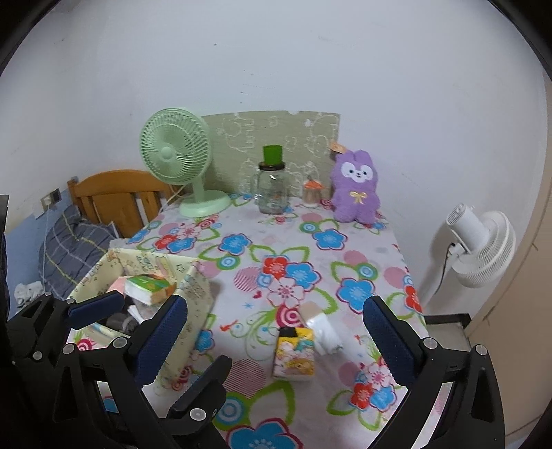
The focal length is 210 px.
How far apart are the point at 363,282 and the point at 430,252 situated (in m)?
0.59

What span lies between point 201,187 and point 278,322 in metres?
0.49

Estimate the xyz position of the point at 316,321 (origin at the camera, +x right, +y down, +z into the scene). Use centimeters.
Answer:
(6.3, 12.5, 29.3)

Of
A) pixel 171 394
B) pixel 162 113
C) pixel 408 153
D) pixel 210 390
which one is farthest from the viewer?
pixel 408 153

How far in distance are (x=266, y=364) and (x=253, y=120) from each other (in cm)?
64.4

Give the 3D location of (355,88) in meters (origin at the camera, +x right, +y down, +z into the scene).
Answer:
(0.239, -0.435, 0.481)

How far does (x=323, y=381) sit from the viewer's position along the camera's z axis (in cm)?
22.6

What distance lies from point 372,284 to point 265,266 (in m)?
0.21

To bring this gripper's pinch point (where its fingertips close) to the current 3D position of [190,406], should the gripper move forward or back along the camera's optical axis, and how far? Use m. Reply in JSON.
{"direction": "back", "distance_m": 0.063}

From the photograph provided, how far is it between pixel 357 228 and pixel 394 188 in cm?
24.7

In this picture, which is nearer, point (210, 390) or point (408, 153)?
point (210, 390)

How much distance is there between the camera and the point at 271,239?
0.50 m

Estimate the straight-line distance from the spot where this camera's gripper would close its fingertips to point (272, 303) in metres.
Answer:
0.23

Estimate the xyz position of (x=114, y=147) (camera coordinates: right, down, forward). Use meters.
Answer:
(-0.744, -0.411, 0.714)

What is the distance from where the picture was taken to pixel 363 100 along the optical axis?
0.50m

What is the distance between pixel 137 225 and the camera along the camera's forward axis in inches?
35.63

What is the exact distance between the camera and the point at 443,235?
2.150ft

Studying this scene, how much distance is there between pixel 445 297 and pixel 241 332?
113.0 centimetres

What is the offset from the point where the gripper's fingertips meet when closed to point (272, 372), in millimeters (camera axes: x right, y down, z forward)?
(-3, 143, 112)

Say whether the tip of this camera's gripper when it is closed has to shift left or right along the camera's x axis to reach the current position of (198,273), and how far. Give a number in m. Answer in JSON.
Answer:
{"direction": "left", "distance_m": 0.108}

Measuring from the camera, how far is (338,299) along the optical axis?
1.128ft

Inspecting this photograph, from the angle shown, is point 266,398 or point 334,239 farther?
point 334,239

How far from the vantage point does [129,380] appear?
0.147ft

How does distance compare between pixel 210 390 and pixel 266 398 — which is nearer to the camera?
pixel 210 390

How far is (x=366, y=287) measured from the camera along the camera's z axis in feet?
1.19

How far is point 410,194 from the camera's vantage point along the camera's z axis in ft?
2.02

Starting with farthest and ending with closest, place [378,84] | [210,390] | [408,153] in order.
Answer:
1. [408,153]
2. [378,84]
3. [210,390]
